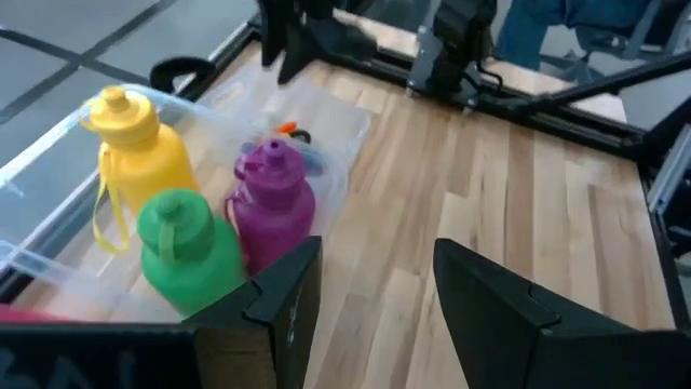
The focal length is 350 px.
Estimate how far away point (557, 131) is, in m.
0.607
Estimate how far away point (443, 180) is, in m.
0.522
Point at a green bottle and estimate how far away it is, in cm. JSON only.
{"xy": [192, 269], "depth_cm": 25.0}
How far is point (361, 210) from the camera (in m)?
0.474
